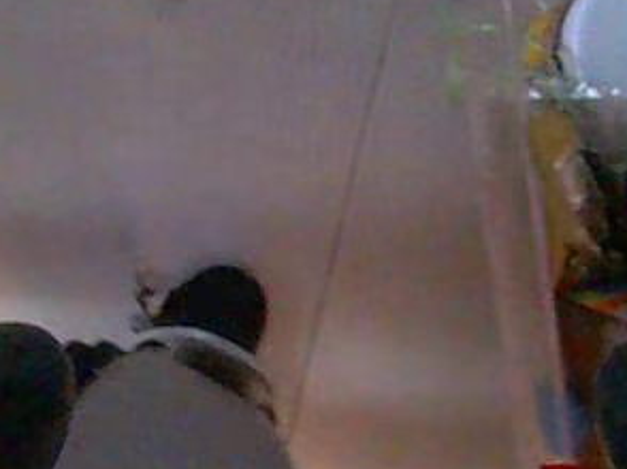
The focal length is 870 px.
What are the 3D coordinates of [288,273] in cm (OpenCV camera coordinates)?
(-1.8, 2.8, 61.3)

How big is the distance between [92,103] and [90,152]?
0.033 metres

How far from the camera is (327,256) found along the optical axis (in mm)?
614

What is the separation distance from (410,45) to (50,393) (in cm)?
53.5

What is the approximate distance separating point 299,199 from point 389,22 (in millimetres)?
133

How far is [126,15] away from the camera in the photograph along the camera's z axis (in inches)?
23.00

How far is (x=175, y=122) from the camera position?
1.955ft

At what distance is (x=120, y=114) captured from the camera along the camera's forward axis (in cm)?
59.2

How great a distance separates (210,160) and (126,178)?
0.193 feet

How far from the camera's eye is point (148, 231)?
1.977 feet

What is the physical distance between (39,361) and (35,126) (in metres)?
0.529

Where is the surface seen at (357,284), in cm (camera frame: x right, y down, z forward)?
(3.0, 3.6, 61.8)

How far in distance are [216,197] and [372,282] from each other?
0.125 meters

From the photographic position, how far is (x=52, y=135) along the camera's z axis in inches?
23.17

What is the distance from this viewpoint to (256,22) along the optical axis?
23.29 inches

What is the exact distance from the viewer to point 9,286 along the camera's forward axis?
0.594m

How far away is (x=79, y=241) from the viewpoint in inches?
23.54

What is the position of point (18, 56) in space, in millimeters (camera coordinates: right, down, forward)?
(-201, -121, 581)
